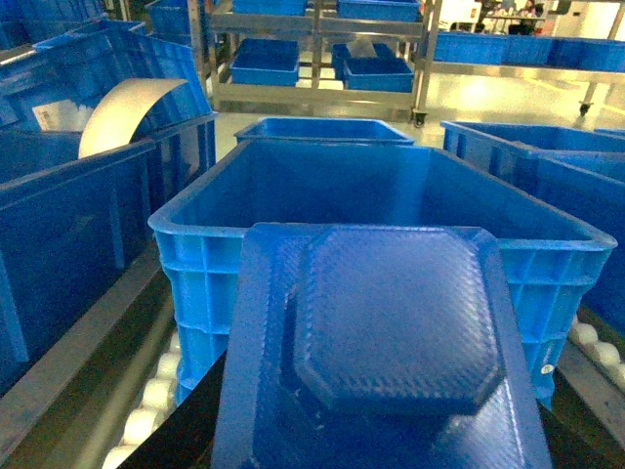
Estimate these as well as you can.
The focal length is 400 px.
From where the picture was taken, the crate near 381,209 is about 67 centimetres away.
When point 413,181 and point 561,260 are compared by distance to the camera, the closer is point 561,260.
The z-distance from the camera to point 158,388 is 35 centimetres.
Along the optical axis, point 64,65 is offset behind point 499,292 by 54 centimetres.
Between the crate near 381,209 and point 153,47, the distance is 52 centimetres.
